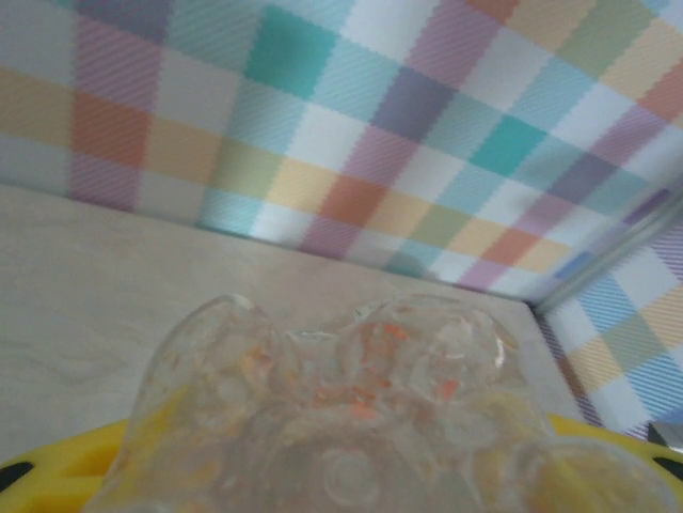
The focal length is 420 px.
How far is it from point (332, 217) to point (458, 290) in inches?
13.38

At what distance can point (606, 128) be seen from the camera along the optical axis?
0.627 metres

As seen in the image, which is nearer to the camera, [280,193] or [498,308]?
[280,193]

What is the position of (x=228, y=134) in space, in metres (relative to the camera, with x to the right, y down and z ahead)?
(-0.140, -0.162, 0.549)

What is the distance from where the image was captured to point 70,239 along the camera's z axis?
53.9cm

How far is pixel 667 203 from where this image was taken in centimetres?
75.9

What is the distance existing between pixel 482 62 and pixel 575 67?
13.2 cm

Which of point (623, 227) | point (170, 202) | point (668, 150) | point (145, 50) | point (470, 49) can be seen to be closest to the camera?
point (145, 50)

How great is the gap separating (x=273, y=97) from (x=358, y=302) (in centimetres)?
34.9

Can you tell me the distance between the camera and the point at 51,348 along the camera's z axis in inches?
17.51

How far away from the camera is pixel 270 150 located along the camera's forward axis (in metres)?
0.576

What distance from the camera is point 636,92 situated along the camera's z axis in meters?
0.585

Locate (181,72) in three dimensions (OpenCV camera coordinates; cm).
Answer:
(-17.8, -21.5, 48.2)

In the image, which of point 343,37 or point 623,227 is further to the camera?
point 623,227

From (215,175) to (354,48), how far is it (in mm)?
255

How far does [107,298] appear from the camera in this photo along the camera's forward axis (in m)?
0.510

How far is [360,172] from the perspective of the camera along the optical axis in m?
0.626
